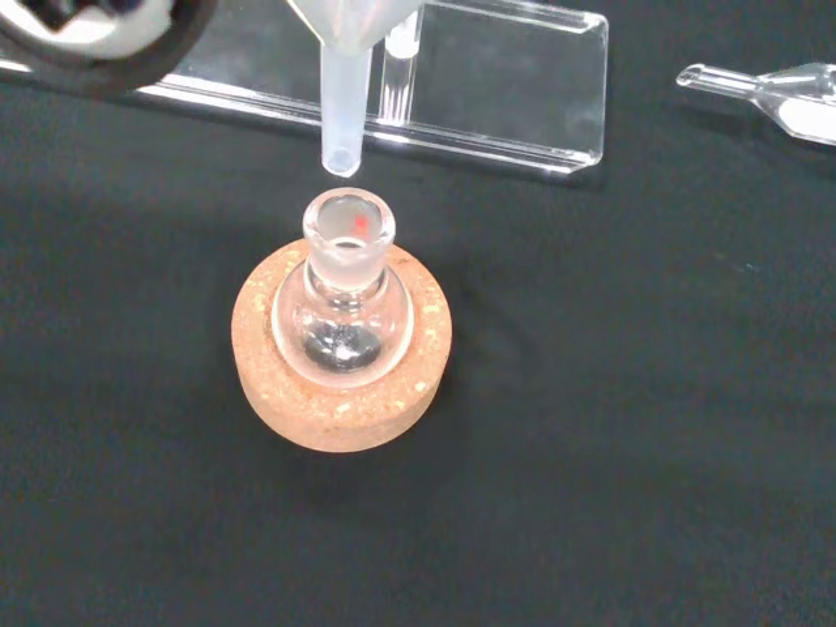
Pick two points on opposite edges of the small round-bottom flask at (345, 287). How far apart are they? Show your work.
Physical size ~ 4.4 cm
Edge pixels: (273, 303), (397, 277)
Size in pixels = sqrt((397 - 273)**2 + (303 - 277)**2) = 127 px
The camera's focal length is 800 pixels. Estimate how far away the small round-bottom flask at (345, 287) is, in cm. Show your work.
Distance from the camera = focal length * physical size / size in pixels = 800 * 4.4 / 127 = 27.7 cm
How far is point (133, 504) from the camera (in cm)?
27.5
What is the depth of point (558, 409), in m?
0.311
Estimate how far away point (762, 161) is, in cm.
38.3
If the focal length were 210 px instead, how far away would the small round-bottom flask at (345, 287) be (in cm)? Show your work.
Distance from the camera = focal length * physical size / size in pixels = 210 * 4.4 / 127 = 7.3 cm
